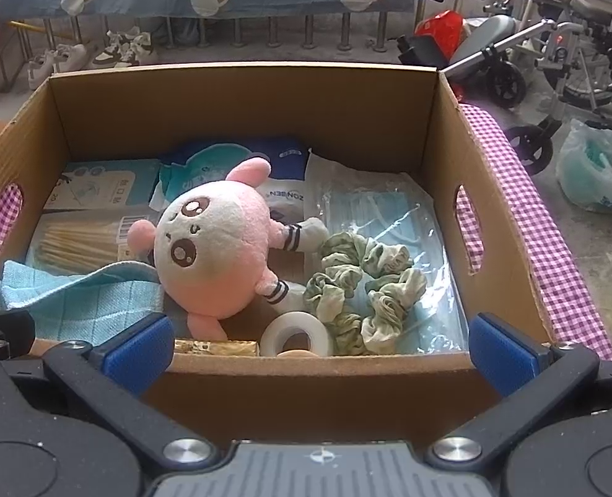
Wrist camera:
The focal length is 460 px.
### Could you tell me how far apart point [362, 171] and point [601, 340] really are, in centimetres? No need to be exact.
About 27 cm.

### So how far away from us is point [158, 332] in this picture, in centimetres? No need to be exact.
That's 11 cm.

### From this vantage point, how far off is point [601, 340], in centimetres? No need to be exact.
32 cm from the camera.

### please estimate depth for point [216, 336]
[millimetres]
It's roughly 305 mm from the lens.

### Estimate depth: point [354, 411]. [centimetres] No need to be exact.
It's 21 cm away.

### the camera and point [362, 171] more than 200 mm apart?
Yes.

